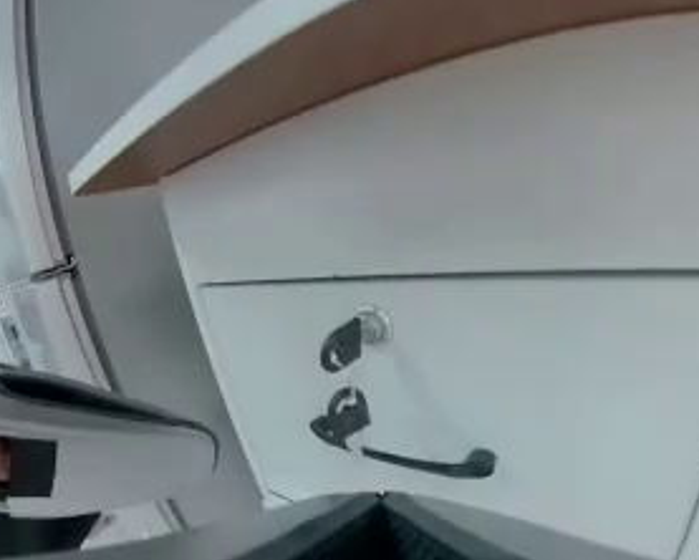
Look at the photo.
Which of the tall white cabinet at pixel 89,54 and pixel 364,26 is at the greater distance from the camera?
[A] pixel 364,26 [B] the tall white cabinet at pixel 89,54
B

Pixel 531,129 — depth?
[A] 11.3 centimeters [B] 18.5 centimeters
A

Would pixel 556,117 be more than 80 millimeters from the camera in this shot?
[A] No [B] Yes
B

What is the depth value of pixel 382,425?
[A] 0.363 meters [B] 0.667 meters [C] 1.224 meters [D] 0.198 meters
D

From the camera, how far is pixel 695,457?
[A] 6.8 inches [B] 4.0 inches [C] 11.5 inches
B

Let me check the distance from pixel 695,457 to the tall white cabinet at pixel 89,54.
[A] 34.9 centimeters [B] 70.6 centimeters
B

